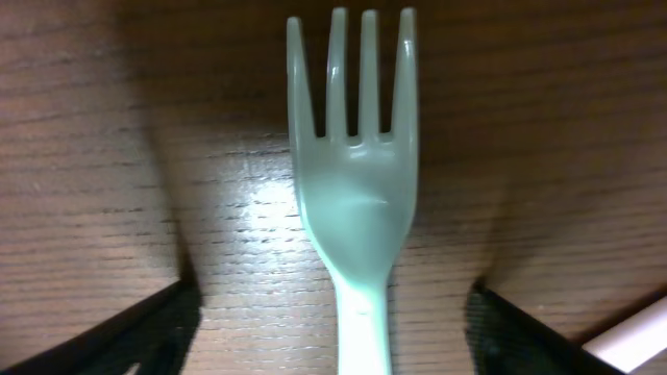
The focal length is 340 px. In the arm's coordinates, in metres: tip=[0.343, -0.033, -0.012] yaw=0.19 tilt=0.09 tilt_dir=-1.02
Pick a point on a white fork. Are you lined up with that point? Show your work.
White fork: pixel (355, 171)
Where the gripper would land: (329, 301)
Offset right in the picture ≈ 0.006 m
Offset up in the picture ≈ 0.045 m
Picture right, in the arm's axes = (cos(yaw), sin(yaw)) = (cos(0.19), sin(0.19)) = (0.982, 0.189)
Picture up, in the arm's axes = (-sin(yaw), cos(yaw)) = (-0.189, 0.982)
Move = offset right * picture right + offset up * picture up = 0.006 * (0.982, 0.189) + 0.045 * (-0.189, 0.982) = (-0.003, 0.045) m
Goal = tip + move = (0.343, -0.033) + (-0.003, 0.045) = (0.340, 0.012) m
Distance to move = sqrt((-0.003)^2 + 0.045^2) = 0.045 m
Lined up (within 0.02 m)? 0.045 >= 0.02, so no
